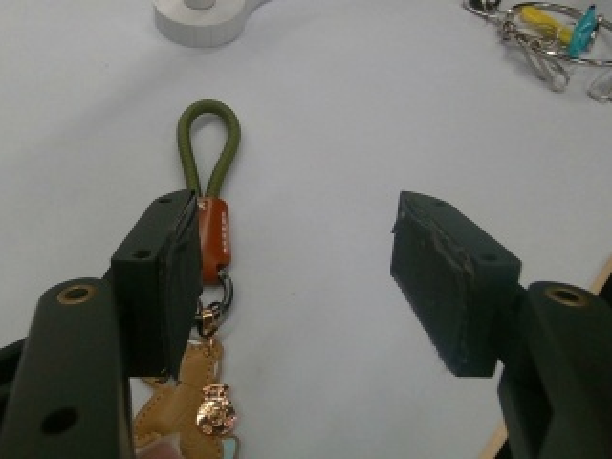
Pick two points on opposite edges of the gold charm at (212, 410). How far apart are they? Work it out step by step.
Real size ≈ 1.4 cm
Edge pixels: (199, 410), (234, 410)
Apparent size = 234 − 199 = 35 px
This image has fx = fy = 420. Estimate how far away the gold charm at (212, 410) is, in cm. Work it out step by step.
Depth = focal length × real size / apparent size = 420 × 1.4 / 35 = 16.8 cm
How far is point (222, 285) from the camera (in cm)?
19.1
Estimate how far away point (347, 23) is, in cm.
28.4
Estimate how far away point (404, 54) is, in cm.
27.6
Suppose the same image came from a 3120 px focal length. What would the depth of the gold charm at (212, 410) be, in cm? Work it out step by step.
Depth = focal length × real size / apparent size = 3120 × 1.4 / 35 = 124.8 cm
